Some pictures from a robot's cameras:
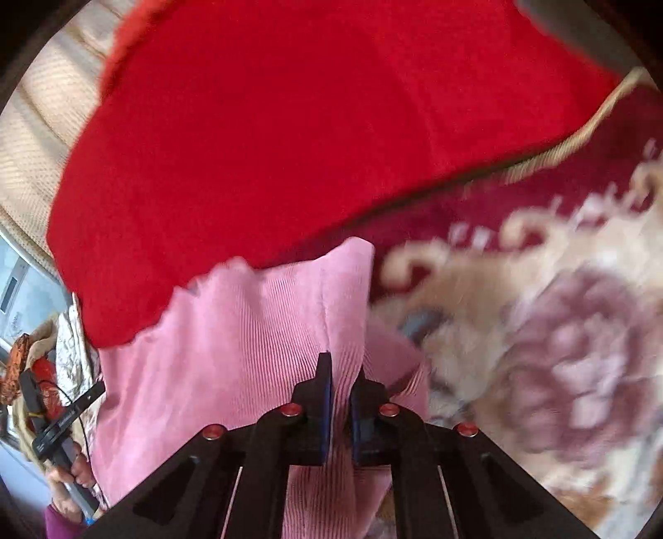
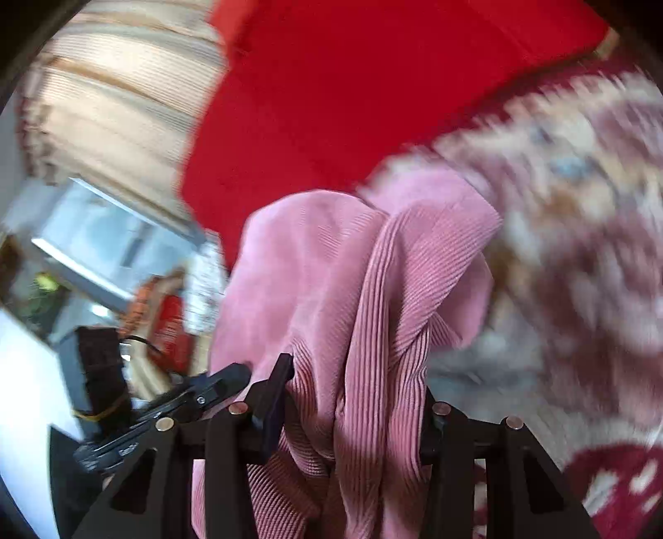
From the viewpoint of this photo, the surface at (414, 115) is three hundred fourteen millimetres away.
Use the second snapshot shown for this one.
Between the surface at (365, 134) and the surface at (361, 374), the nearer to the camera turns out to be the surface at (361, 374).
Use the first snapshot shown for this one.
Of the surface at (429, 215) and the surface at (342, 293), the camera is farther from the surface at (429, 215).
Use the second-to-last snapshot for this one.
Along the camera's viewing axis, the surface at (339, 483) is eighty-five millimetres out.
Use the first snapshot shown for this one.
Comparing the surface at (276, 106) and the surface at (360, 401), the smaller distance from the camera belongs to the surface at (360, 401).
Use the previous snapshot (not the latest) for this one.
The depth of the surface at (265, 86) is two hundred one millimetres.
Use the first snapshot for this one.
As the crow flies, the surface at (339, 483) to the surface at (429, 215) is one hundred eighty-eight millimetres.
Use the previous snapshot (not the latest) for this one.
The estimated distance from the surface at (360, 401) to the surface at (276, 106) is two hundred seventy-two millimetres.
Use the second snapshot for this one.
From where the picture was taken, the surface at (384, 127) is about three hundred fifty-four millimetres away.
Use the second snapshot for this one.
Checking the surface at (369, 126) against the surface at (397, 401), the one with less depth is the surface at (397, 401).
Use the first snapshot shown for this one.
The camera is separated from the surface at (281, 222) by two hundred fifty-five millimetres.
